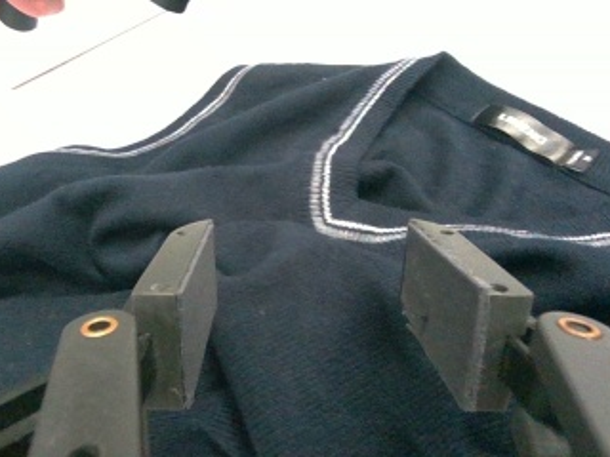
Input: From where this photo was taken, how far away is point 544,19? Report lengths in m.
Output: Approximately 0.335 m.
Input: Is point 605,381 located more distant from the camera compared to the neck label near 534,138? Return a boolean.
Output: False
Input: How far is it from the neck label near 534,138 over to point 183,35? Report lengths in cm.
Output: The distance is about 30.9 cm.
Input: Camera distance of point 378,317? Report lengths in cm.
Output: 15.5 cm, roughly.
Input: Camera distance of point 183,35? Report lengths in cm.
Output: Somewhere near 38.1 cm.
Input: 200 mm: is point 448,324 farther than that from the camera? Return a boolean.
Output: False
